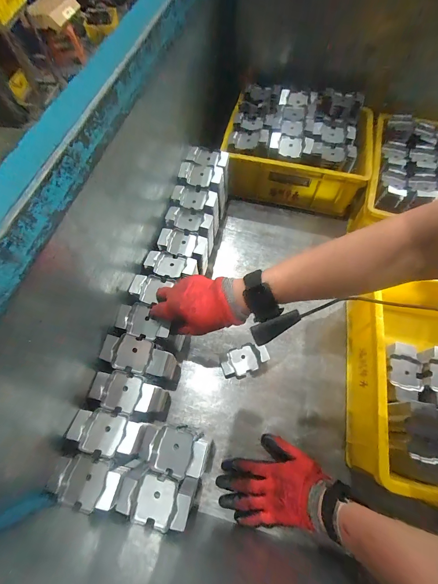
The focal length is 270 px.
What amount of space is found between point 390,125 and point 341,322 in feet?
1.602

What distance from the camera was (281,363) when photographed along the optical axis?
0.528 m

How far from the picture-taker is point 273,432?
486 millimetres

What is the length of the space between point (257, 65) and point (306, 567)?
1034mm

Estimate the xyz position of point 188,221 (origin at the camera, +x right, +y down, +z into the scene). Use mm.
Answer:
(-62, -142, 540)

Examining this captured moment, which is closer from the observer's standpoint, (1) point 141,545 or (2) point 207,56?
(1) point 141,545

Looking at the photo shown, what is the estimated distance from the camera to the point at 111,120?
0.264 metres

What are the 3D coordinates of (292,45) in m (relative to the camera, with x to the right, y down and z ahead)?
(0.170, -0.574, 0.624)

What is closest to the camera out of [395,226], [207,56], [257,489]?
[395,226]

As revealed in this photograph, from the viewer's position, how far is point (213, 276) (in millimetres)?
615

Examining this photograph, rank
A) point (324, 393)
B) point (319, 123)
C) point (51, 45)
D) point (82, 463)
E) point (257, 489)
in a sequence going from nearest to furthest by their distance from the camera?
point (82, 463), point (257, 489), point (324, 393), point (319, 123), point (51, 45)

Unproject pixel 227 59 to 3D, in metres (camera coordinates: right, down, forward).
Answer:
(0.022, -0.633, 0.729)

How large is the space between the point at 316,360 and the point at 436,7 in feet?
2.207

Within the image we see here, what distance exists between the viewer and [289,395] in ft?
1.687

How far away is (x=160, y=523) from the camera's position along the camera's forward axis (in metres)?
0.339

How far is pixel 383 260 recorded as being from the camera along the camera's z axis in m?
0.298

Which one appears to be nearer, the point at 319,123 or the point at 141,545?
the point at 141,545

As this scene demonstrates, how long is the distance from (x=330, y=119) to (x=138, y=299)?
0.594 metres

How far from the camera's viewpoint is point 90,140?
240 millimetres

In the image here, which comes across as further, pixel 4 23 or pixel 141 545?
pixel 4 23

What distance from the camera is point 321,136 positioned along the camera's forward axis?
0.590 metres

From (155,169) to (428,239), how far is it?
529 mm

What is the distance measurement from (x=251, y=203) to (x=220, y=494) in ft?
2.058
